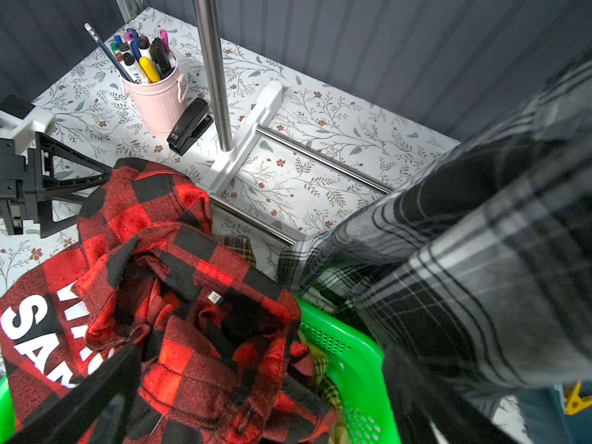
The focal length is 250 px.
**In this picture, how far from the camera is point (381, 423) (cm)? Answer in JSON.**
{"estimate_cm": 27.2}

**In this picture, how far from the camera is point (312, 211) (cm)? Answer in JSON.**
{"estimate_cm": 44.6}

**In this picture, how far from the camera is point (152, 315) (cm)? Answer in JSON.**
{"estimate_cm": 20.9}

**In this picture, how far from the camera is point (123, 326) (cm)? Answer in JSON.**
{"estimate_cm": 20.7}

**In this picture, how far from the camera is point (46, 64) (cm)? Answer in JSON.**
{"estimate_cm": 48.2}

**In this picture, how far from the camera is point (172, 138) (cm)? Answer in JSON.**
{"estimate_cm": 42.3}

**Estimate depth: point (208, 274). In cm, please. Answer in JSON.**
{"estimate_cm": 24.6}

